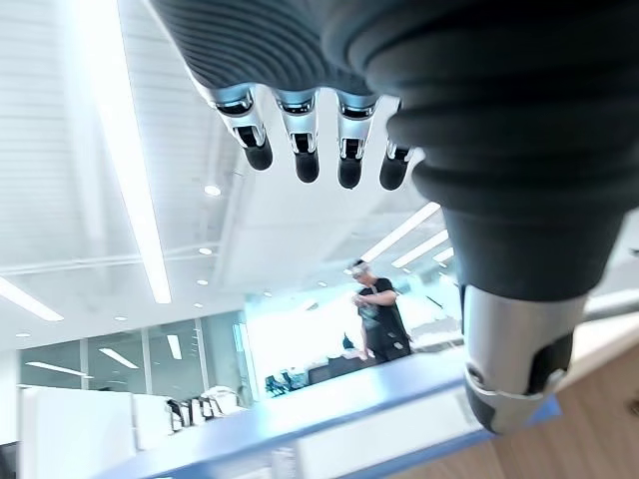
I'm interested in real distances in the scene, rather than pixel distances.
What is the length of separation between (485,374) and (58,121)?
9.050ft

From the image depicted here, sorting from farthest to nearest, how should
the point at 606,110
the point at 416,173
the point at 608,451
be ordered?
the point at 608,451
the point at 416,173
the point at 606,110

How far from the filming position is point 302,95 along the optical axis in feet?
0.315

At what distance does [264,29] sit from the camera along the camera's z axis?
6.4 centimetres

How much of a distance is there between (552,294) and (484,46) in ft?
0.151

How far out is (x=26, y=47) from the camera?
154.8 cm

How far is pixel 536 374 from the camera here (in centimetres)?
7.4

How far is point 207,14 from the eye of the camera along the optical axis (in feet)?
0.205

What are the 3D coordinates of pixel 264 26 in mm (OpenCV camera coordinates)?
(-13, -47, 64)

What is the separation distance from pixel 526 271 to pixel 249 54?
0.245 feet

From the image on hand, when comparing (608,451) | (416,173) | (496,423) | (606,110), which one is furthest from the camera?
(608,451)

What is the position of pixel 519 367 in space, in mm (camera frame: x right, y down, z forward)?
(46, 26, 74)

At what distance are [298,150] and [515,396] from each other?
0.146 m

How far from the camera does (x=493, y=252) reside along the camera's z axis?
0.062 meters

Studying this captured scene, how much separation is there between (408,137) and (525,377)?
0.063 metres

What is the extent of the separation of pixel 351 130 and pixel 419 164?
9.7 cm

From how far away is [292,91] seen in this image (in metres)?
0.085

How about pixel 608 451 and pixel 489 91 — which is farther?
pixel 608 451

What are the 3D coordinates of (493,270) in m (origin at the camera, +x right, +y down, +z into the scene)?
(0.034, 0.003, 0.064)

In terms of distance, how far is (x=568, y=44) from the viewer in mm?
44

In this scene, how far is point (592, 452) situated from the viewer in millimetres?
497

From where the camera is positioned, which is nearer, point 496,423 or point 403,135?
point 403,135
